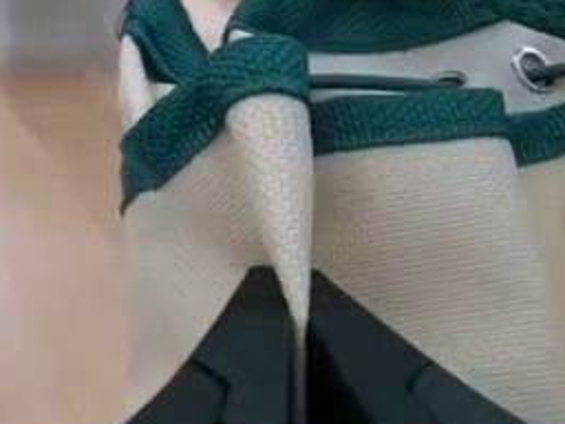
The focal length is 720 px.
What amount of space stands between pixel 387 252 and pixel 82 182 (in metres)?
0.257

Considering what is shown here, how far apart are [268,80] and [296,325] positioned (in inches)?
1.69

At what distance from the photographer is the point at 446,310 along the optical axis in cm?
12.9

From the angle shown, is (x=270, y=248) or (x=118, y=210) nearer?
(x=270, y=248)

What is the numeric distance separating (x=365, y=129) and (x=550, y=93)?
0.165 ft

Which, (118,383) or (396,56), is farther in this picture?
(118,383)

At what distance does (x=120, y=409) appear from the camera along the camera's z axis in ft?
0.808

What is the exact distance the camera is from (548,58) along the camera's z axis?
0.518ft

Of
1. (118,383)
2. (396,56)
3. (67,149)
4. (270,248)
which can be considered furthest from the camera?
(67,149)

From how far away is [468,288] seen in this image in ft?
0.428

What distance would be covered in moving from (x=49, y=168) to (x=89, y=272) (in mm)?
88

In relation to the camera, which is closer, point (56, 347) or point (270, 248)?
point (270, 248)

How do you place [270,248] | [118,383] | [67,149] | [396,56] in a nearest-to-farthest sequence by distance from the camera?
1. [270,248]
2. [396,56]
3. [118,383]
4. [67,149]

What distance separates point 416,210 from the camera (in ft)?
0.426

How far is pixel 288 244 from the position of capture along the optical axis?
0.100 meters

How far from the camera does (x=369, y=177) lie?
0.129 meters

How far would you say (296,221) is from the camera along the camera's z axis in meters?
0.102

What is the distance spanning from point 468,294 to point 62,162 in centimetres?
28.4

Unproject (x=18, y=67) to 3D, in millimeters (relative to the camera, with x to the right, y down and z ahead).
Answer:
(-171, -94, 448)

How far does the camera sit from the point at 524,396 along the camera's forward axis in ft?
0.431

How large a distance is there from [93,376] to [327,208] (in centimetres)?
16.2

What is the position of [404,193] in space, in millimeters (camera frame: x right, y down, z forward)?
(21, -4, 130)

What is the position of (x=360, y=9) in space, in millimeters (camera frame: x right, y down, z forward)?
(16, -43, 153)
